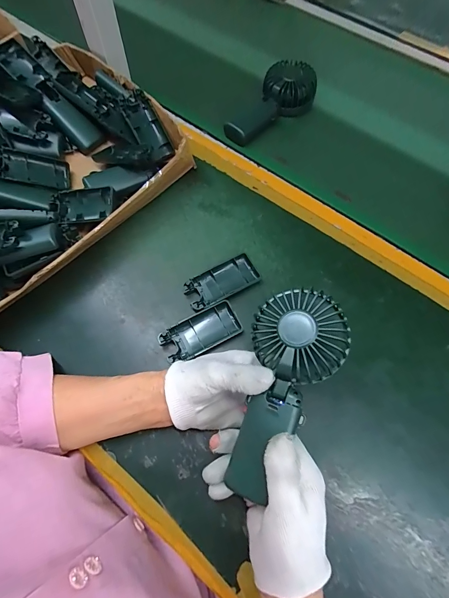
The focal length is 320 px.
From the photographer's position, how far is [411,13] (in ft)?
2.134

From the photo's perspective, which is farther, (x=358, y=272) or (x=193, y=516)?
(x=358, y=272)

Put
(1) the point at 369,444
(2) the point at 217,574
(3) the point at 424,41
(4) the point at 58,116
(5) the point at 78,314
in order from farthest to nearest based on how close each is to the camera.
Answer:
(3) the point at 424,41, (4) the point at 58,116, (5) the point at 78,314, (1) the point at 369,444, (2) the point at 217,574

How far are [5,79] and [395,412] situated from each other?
26.26 inches

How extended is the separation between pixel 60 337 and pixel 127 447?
0.514 ft

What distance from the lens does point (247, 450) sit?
0.872ft

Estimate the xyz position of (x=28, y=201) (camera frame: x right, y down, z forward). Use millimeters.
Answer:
(-253, -126, 410)

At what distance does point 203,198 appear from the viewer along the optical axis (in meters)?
0.456

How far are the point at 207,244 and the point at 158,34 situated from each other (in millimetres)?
510

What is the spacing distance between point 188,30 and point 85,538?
0.998m

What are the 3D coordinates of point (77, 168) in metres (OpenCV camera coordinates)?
(-0.220, -0.196, 0.473)

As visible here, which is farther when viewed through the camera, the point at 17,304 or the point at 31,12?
the point at 31,12

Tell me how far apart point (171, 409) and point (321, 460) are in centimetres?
16.6

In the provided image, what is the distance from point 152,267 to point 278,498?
29.5 cm

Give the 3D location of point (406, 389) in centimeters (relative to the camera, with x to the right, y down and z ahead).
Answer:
(20.8, 10.3, 36.2)

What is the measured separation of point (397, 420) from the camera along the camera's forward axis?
13.73 inches

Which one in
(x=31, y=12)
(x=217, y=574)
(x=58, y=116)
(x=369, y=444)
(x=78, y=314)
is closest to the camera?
(x=217, y=574)

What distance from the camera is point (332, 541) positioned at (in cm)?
30.6

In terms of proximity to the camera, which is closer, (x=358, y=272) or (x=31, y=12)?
(x=358, y=272)

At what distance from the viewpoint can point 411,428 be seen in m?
0.345

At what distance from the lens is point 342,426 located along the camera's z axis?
34.3 centimetres

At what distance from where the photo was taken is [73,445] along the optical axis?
313mm

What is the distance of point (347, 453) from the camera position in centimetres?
33.6
